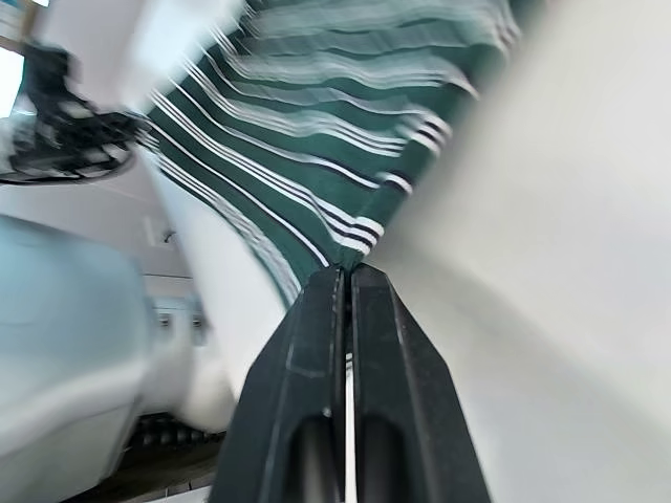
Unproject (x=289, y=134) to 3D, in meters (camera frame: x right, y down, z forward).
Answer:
(-0.030, -0.078, 0.191)

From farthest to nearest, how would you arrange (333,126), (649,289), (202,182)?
1. (202,182)
2. (333,126)
3. (649,289)

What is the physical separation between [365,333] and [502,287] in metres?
0.068

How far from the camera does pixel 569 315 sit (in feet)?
0.315

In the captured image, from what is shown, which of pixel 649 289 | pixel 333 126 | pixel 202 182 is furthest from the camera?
pixel 202 182

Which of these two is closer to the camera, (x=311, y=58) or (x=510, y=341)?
(x=510, y=341)

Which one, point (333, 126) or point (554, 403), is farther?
point (333, 126)

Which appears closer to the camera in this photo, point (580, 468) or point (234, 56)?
point (580, 468)

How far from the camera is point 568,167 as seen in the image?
105mm

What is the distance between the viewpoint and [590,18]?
0.359 feet

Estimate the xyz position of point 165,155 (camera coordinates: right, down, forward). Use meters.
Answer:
(-0.153, -0.095, 0.278)

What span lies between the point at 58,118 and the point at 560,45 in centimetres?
35.0

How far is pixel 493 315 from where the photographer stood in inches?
4.33

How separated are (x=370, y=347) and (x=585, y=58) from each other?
0.127 m

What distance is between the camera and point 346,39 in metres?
0.181

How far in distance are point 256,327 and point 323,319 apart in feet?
0.447

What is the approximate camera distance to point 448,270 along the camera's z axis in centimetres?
12.2

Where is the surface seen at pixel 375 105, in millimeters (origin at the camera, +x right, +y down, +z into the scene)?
(17, -75, 150)

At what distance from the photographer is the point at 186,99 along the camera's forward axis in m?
0.274

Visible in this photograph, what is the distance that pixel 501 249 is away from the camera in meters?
0.112

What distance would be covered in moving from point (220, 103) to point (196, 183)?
0.069 metres

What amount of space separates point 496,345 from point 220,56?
0.307 metres

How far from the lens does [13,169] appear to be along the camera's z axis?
27.3 cm
